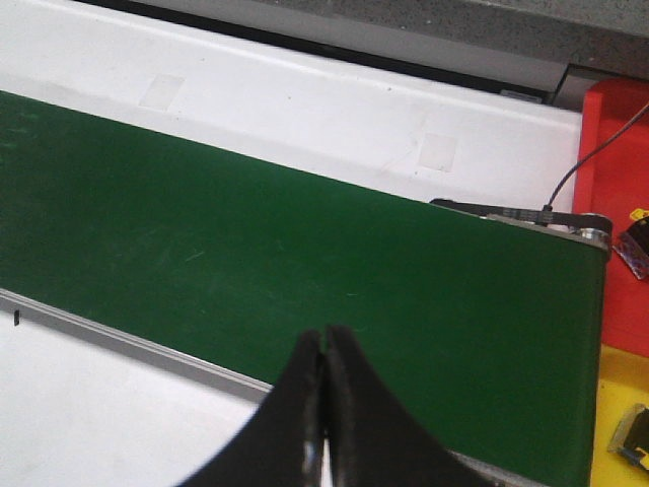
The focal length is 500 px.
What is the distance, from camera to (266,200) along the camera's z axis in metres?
0.340

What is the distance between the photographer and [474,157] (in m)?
0.444

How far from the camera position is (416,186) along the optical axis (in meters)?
0.430

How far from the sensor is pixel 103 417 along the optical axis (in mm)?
338

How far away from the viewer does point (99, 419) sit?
33.8cm

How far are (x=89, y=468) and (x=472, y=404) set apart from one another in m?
0.242

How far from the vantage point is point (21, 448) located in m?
0.329

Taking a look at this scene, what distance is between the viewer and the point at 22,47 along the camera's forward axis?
1.784ft

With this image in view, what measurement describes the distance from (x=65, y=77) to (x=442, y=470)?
56.3 cm

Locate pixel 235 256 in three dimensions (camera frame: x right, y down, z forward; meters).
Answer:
(-0.055, 0.016, 0.320)

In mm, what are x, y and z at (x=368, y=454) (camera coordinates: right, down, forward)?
(6, 29, 66)

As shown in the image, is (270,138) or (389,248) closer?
(389,248)

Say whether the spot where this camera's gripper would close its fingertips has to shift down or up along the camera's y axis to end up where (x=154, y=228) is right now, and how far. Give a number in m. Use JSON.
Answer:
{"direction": "up", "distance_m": 0.034}

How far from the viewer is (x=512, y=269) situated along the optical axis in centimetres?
30.7

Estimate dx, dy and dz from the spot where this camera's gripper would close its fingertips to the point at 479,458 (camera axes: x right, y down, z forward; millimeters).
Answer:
(77, 82, 138)

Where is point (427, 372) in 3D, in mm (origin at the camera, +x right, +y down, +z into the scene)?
(59, 78, 278)

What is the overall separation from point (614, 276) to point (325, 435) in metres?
0.358

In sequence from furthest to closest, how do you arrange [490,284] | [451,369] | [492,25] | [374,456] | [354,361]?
[492,25] > [490,284] > [451,369] > [354,361] > [374,456]

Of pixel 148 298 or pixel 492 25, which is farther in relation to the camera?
pixel 492 25

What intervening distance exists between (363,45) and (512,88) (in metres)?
0.151

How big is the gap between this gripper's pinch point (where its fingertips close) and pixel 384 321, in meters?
0.182

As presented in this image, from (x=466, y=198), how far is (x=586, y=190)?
0.289 ft

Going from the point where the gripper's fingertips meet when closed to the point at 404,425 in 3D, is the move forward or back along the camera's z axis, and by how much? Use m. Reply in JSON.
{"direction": "back", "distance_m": 0.043}

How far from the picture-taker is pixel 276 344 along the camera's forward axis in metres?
0.289

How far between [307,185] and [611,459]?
261mm

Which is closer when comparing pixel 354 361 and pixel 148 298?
pixel 354 361

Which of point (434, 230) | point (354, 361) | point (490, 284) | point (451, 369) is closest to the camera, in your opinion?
point (354, 361)
